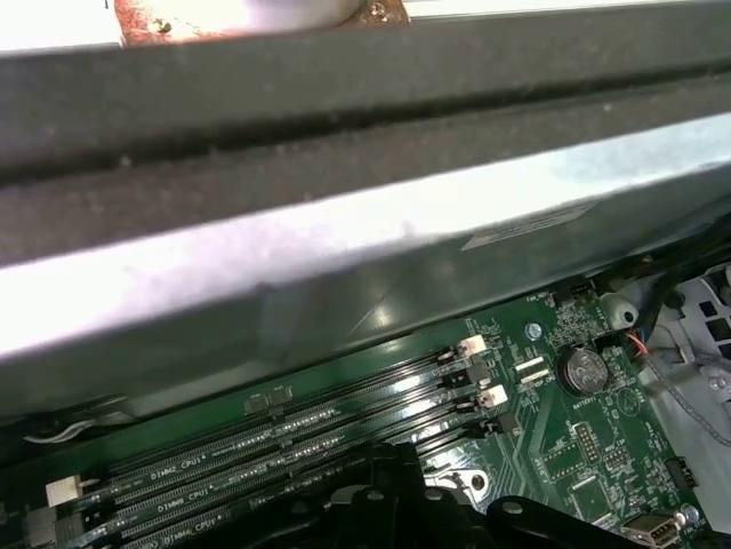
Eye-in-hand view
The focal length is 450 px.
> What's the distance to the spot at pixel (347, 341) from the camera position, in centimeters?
17.0 cm
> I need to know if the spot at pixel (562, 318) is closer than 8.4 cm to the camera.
no
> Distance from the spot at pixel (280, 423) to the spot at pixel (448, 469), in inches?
2.7 in
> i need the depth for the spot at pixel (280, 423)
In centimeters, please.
16.5 cm
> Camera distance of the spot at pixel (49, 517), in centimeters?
13.6 cm
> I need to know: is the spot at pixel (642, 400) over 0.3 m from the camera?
no
